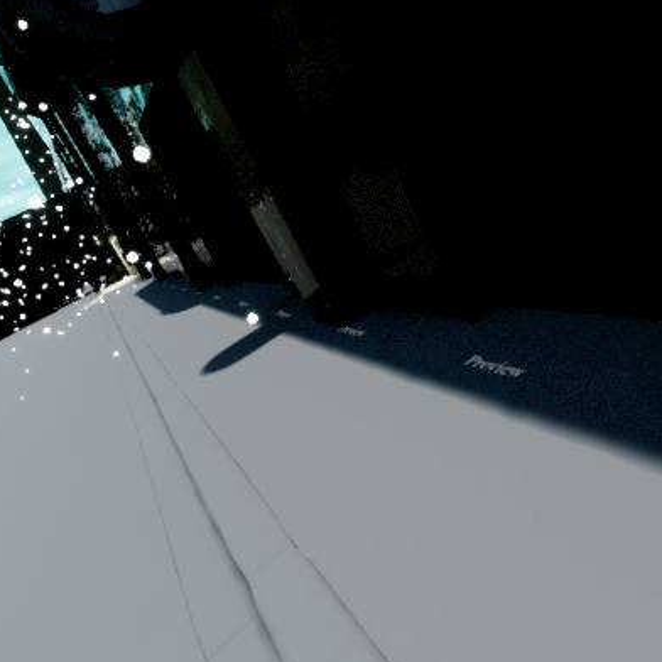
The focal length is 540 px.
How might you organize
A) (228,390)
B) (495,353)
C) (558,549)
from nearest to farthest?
1. (558,549)
2. (495,353)
3. (228,390)

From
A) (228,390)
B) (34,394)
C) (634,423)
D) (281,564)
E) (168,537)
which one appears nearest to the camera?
(634,423)

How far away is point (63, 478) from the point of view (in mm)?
7860

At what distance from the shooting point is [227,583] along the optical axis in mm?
3965

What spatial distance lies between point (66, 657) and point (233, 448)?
182cm

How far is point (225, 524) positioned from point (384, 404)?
4.82 feet

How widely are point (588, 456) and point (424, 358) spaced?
210 centimetres

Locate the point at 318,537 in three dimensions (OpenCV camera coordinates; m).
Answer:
(-0.06, 1.24, 3.54)

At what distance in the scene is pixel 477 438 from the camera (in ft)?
11.7

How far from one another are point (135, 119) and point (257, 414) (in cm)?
989

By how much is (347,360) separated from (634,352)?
2.96 meters

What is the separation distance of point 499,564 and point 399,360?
104 inches

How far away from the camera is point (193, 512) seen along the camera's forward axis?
501 cm

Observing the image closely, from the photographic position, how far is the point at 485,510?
9.89 ft

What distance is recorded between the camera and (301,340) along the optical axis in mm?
7210

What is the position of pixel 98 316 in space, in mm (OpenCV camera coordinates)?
(-10866, -844, 26456)

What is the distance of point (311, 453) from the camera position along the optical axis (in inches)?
176

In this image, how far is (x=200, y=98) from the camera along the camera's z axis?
6.48m

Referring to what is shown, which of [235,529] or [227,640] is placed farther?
[235,529]

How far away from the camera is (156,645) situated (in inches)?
154

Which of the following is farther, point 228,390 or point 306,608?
point 228,390

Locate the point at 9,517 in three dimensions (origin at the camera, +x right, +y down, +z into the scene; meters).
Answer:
(-4.04, 2.29, 7.55)
